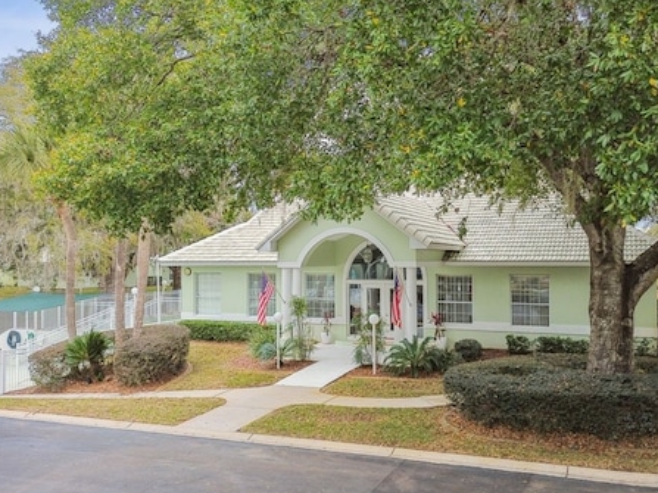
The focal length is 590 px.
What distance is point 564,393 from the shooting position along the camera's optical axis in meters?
9.37

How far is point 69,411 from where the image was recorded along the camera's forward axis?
1291cm

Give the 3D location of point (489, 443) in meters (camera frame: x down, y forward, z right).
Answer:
(3.21, 9.48, 2.61)

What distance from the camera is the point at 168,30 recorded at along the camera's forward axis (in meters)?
12.3

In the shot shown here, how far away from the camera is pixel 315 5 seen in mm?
8655

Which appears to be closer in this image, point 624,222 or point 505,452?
point 624,222

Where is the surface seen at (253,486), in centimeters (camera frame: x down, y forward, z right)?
(325, 789, -101)

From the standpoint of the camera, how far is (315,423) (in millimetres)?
11144

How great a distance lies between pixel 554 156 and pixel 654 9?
103 inches

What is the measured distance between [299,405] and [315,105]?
655 cm

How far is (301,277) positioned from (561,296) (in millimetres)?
8246

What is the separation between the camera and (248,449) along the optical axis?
9.79 m

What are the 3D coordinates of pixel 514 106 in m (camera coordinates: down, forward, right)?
(-1.85, 7.78, 2.45)

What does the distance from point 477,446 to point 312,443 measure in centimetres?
272

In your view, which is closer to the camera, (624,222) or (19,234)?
(624,222)

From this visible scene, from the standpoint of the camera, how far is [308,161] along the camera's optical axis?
30.9ft

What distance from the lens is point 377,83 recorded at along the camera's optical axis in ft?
25.5

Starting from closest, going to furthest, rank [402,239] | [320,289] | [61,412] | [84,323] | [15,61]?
1. [61,412]
2. [402,239]
3. [320,289]
4. [84,323]
5. [15,61]

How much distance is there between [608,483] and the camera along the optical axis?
776 cm

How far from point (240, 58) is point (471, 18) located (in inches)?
132

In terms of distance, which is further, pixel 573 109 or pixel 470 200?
pixel 470 200

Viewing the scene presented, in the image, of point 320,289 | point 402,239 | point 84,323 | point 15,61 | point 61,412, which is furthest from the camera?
point 15,61

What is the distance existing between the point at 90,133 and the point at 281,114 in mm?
3532
